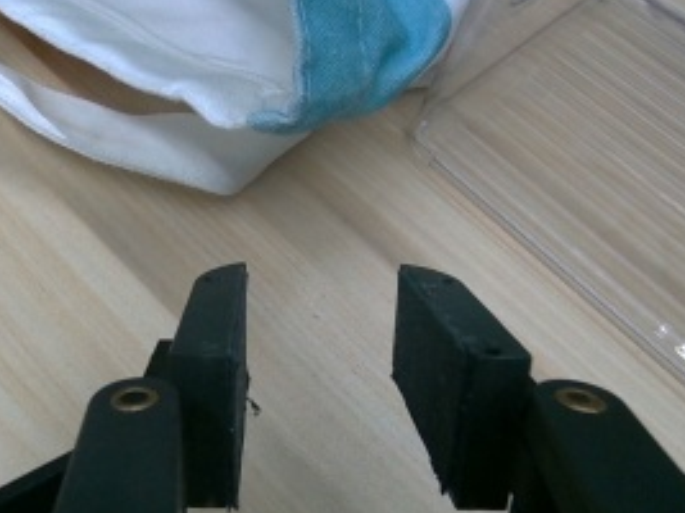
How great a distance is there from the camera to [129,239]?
15.5cm

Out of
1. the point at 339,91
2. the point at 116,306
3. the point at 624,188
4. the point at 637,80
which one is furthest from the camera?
the point at 637,80

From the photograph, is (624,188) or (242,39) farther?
(624,188)

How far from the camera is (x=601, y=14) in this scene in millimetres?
254

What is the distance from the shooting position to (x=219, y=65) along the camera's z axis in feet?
0.516

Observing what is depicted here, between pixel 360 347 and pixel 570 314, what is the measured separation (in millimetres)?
67

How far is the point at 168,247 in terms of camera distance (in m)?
0.157

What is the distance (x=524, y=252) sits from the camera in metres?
0.183

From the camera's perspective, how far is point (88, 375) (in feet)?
0.442

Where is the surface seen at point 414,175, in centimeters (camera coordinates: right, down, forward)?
(2.3, -2.6, 18.9)

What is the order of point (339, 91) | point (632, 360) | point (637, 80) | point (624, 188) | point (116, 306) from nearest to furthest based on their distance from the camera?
point (339, 91)
point (116, 306)
point (632, 360)
point (624, 188)
point (637, 80)

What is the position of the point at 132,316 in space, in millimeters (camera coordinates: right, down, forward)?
(-57, 16, 145)

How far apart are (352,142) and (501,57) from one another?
78 millimetres

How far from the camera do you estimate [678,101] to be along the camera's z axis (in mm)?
235

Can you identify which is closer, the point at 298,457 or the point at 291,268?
the point at 298,457

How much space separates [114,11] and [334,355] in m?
0.124

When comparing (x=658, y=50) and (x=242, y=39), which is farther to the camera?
(x=658, y=50)

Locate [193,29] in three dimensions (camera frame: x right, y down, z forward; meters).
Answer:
(-0.046, -0.070, 0.170)

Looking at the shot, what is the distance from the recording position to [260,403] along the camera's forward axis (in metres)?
0.141

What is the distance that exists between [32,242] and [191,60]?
68mm

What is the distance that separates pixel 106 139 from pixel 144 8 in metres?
0.046

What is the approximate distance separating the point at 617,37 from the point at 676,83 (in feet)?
0.098

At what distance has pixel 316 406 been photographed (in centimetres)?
14.4
